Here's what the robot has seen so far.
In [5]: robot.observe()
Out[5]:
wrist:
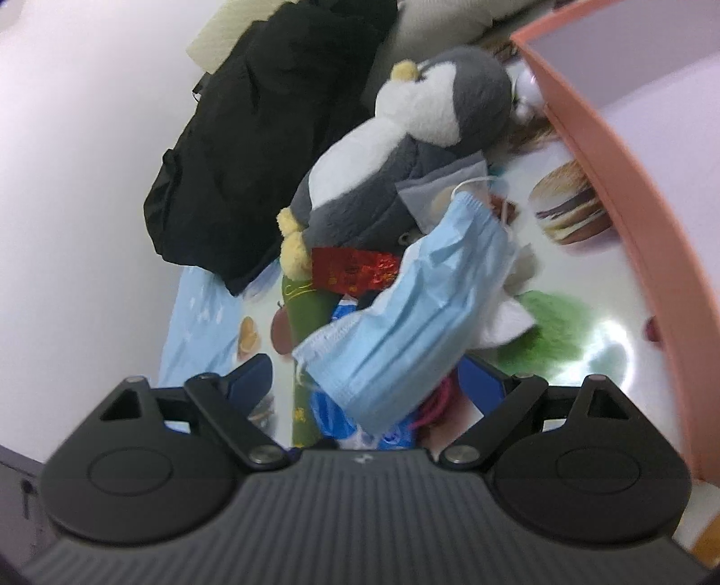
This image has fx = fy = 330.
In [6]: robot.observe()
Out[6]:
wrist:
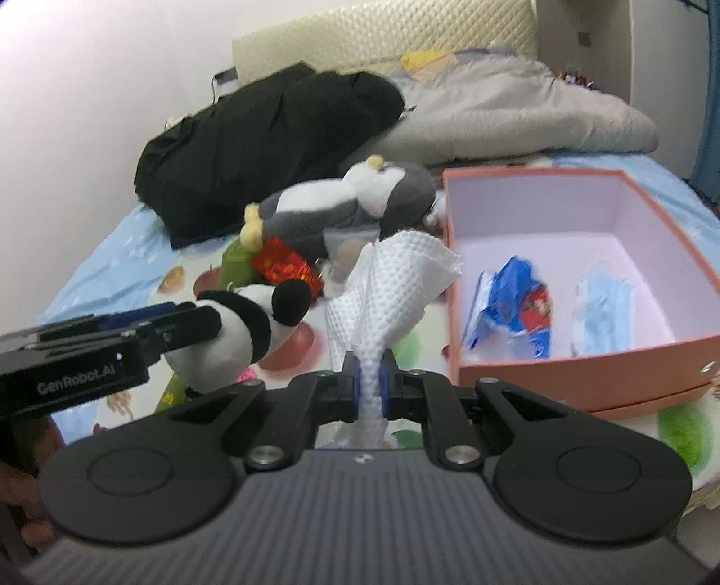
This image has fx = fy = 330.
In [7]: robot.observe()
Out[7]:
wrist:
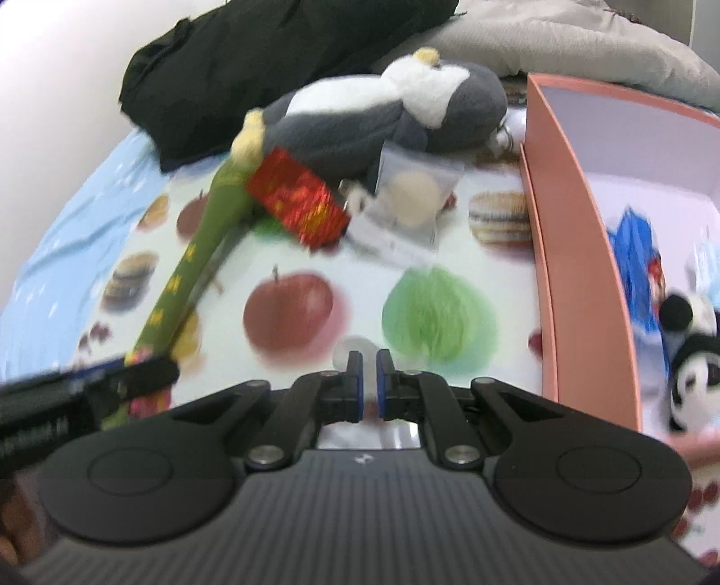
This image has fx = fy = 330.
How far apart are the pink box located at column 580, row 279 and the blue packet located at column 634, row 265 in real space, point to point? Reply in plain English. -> Straight-line distance, the pink box located at column 580, row 279 to the blue packet located at column 634, row 265: 7.4 cm.
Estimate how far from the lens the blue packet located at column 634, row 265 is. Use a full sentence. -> From the lens, the blue packet located at column 634, row 265 is about 17.7 cm away.
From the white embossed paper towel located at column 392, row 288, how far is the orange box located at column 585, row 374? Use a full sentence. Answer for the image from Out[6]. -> From the white embossed paper towel located at column 392, row 288 to the orange box located at column 585, row 374 it is 17.2 cm.
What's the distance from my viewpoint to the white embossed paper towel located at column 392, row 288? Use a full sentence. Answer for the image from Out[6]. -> The estimated depth of the white embossed paper towel located at column 392, row 288 from the camera is 15.0 cm.
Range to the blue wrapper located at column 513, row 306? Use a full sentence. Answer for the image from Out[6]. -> The range from the camera to the blue wrapper located at column 513, row 306 is 32.2 cm.
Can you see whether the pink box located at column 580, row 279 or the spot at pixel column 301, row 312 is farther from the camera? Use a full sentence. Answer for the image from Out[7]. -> From the camera's viewpoint, the farther of the pink box located at column 580, row 279 and the spot at pixel column 301, row 312 is the spot at pixel column 301, row 312.
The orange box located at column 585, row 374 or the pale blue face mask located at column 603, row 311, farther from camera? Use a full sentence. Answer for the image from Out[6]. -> For the orange box located at column 585, row 374 versus the pale blue face mask located at column 603, row 311, the deeper object is the pale blue face mask.
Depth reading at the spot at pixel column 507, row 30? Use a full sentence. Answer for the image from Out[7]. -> The camera depth at the spot at pixel column 507, row 30 is 39.8 cm.
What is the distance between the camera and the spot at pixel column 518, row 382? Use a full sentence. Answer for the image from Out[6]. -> Seen from the camera, the spot at pixel column 518, row 382 lies at a depth of 21.5 cm.
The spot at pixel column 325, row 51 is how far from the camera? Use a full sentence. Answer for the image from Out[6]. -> In camera coordinates, the spot at pixel column 325, row 51 has a depth of 160.3 cm.
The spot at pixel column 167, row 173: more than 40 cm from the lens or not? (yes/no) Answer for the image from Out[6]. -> yes
